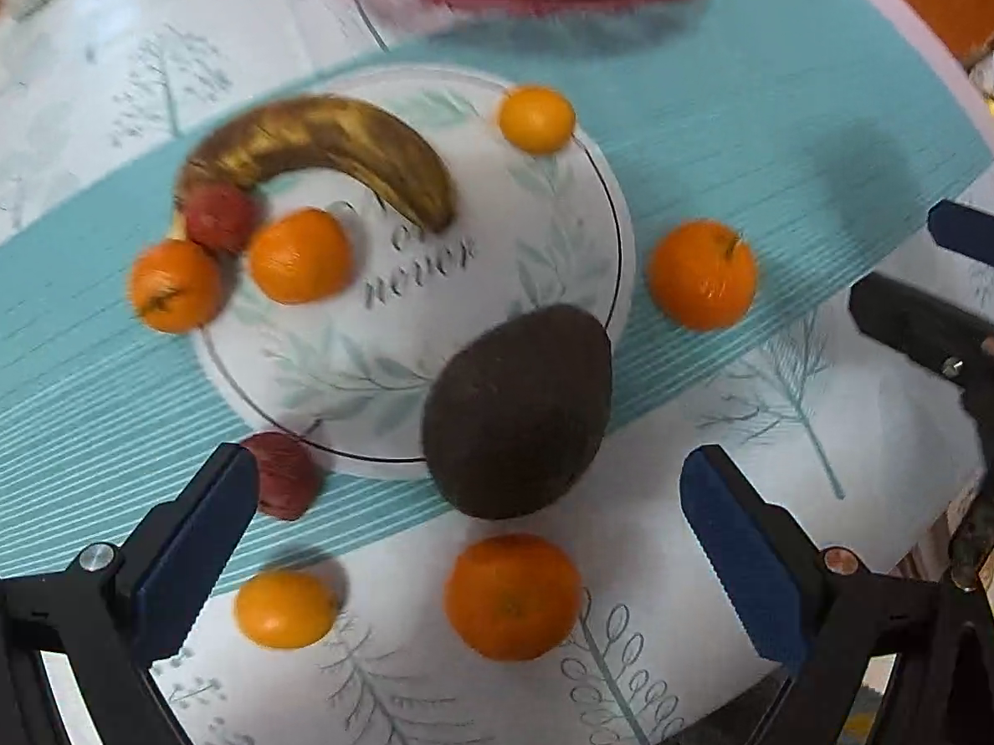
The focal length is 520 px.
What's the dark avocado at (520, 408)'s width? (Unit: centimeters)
Probably around 6.5 centimeters.
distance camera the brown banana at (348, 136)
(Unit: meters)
Close to 0.208 meters.
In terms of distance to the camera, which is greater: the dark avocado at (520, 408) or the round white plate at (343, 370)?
The round white plate, I'd say.
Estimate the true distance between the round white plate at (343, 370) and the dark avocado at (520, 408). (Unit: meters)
Somewhere around 0.085 meters.
